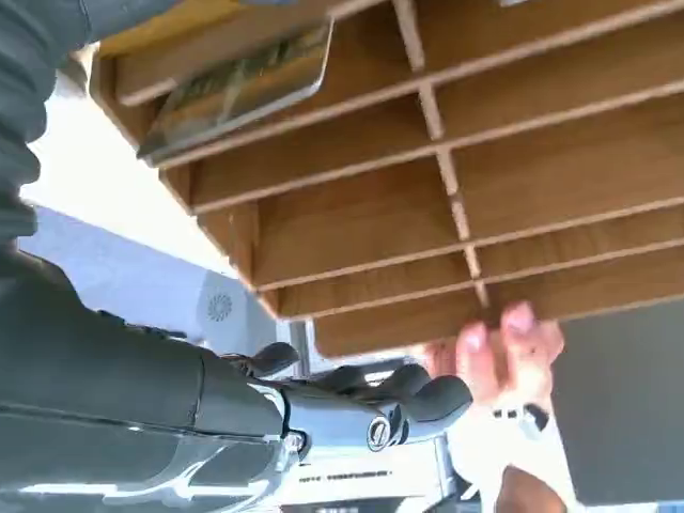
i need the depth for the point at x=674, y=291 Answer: 20.2 cm
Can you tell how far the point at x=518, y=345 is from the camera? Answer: 21.9 cm
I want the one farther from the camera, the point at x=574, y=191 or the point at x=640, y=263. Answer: The point at x=640, y=263
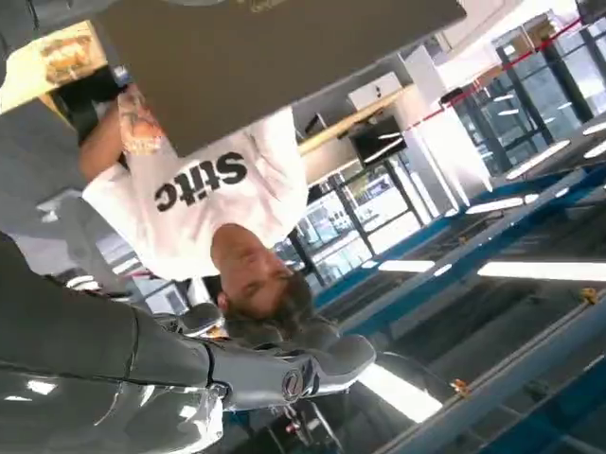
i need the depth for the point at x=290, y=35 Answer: 43.7 cm
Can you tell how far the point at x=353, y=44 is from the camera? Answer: 44.3 cm
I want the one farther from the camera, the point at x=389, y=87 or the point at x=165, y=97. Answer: The point at x=389, y=87
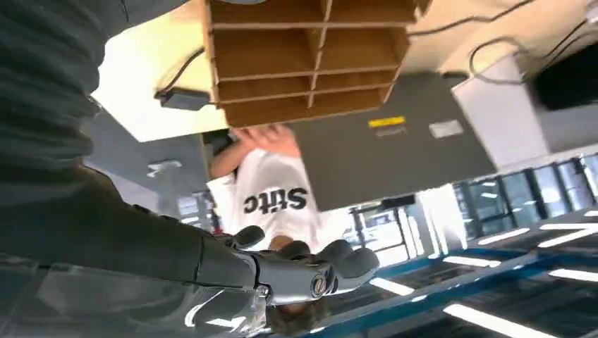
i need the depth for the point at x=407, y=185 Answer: 52.3 cm
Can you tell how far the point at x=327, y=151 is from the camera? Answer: 52.8 cm
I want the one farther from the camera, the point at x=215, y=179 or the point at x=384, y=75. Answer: The point at x=215, y=179
